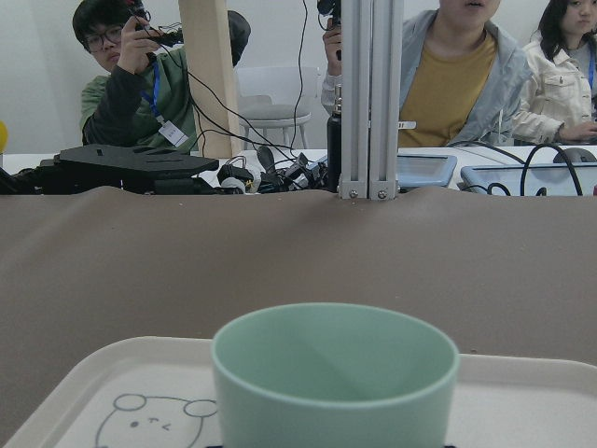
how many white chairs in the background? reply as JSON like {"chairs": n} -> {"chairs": 1}
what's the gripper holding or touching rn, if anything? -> The pale green cup is right at the gripper, but it's not clear from this view whether it's being gripped.
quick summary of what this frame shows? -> A pale green cup is up close in front of a light tray with a cartoon drawing on a brown-covered table, with people, cables and equipment at a desk behind.
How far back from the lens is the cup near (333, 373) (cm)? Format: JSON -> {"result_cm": 19.3}
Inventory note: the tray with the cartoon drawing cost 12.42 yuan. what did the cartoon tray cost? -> 12.42 yuan
